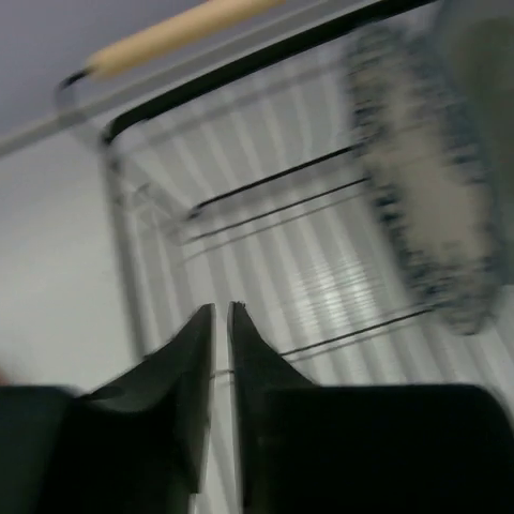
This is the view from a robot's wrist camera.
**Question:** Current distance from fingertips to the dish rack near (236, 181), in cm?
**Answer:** 31.3 centimeters

